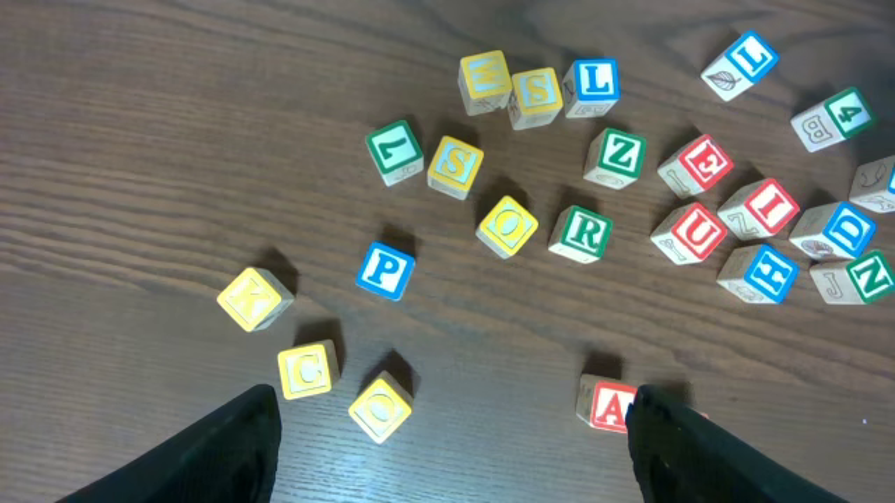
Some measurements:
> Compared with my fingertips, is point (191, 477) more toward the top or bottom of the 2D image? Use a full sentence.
Point (191, 477) is closer to the bottom edge than the fingertips.
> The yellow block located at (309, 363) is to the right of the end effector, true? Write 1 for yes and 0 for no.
0
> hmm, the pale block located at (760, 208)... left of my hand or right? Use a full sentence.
In this image, the pale block located at (760, 208) sits on the gripper's right.
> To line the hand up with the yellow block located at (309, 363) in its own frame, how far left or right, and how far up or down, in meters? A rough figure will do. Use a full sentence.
In the gripper's own frame, pointing the fingers straight at the yellow block located at (309, 363) calls for a shift of 0.09 meters to the left and 0.12 meters down.
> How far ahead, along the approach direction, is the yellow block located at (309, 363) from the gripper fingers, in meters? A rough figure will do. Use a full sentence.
The gripper's remaining advance to be level with the yellow block located at (309, 363) is 0.15 meters.
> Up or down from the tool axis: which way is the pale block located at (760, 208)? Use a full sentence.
In the gripper's own frame, the vertical direction toward the pale block located at (760, 208) is down.
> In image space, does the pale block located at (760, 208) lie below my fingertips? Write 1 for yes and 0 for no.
0.
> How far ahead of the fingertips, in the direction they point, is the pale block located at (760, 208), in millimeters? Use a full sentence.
Ignoring sideways offset, the pale block located at (760, 208) is ahead of the fingertips along the gripper's pointing direction by 219 millimeters.
